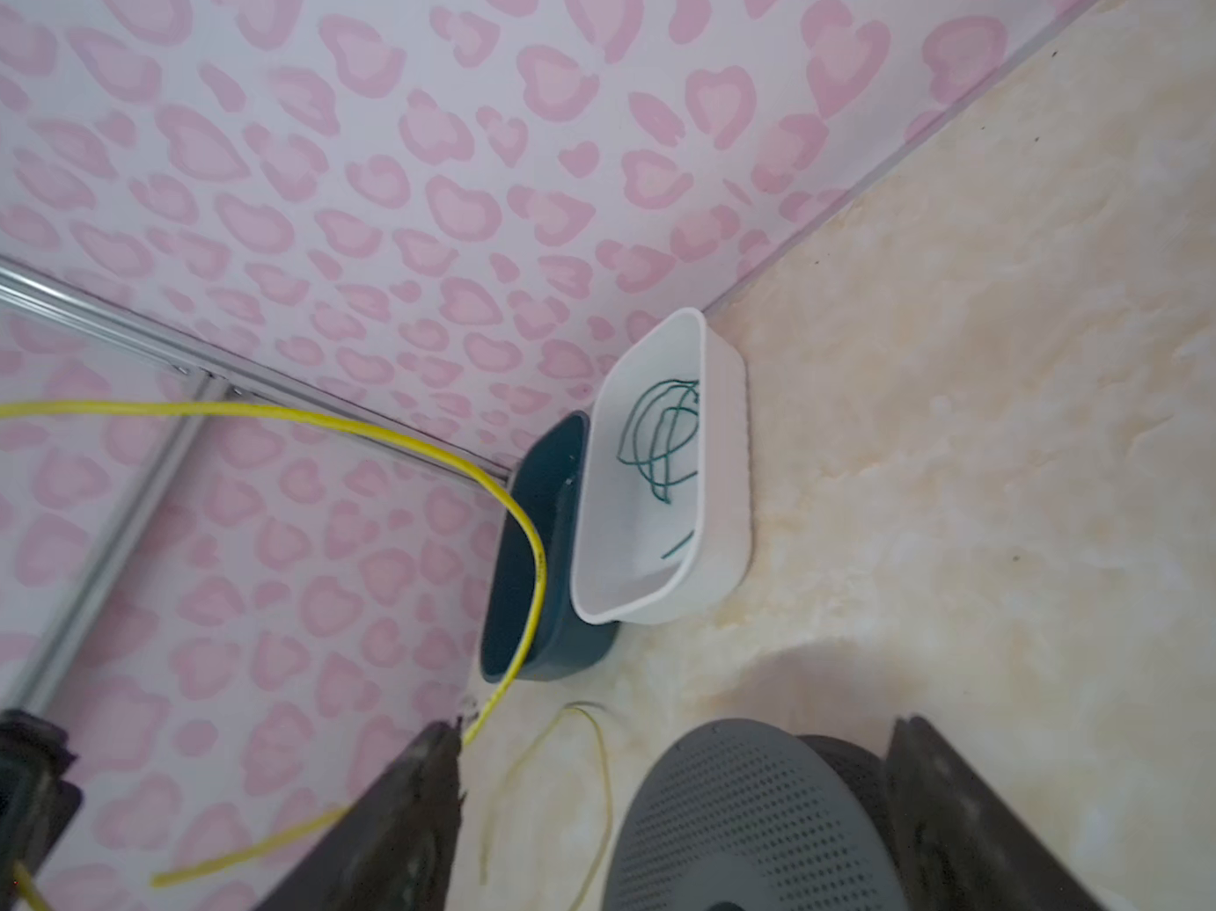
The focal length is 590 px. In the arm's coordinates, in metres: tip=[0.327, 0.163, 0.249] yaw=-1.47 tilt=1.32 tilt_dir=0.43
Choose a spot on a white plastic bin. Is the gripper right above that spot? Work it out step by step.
White plastic bin: pixel (721, 452)
Spot straight below the gripper: (1190, 849)
Offset right in the picture ≈ -0.168 m
Offset up in the picture ≈ 0.238 m
Picture right, in the arm's axes = (cos(yaw), sin(yaw)) = (cos(-1.47), sin(-1.47)) = (0.101, -0.995)
Picture up, in the arm's axes = (-sin(yaw), cos(yaw)) = (0.995, 0.101)
Move = offset right × picture right + offset up × picture up = -0.168 × (0.101, -0.995) + 0.238 × (0.995, 0.101) = (0.220, 0.191) m
New position = tip + move = (0.327, 0.163) + (0.220, 0.191) = (0.547, 0.354) m
Distance to move = √(0.220² + 0.191²) = 0.291 m
Lined up (within 0.02 m)? 0.291 ≥ 0.02, so no
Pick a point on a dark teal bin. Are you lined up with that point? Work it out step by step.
Dark teal bin: pixel (561, 659)
Spot straight below the gripper: (1190, 849)
Offset right in the picture ≈ -0.369 m
Offset up in the picture ≈ 0.150 m
Picture right, in the arm's axes = (cos(yaw), sin(yaw)) = (cos(-1.47), sin(-1.47)) = (0.101, -0.995)
Picture up, in the arm's axes = (-sin(yaw), cos(yaw)) = (0.995, 0.101)
Move = offset right × picture right + offset up × picture up = -0.369 × (0.101, -0.995) + 0.150 × (0.995, 0.101) = (0.112, 0.382) m
New position = tip + move = (0.327, 0.163) + (0.112, 0.382) = (0.439, 0.545) m
Distance to move = √(0.112² + 0.382²) = 0.398 m
Lined up (within 0.02 m)? 0.398 ≥ 0.02, so no
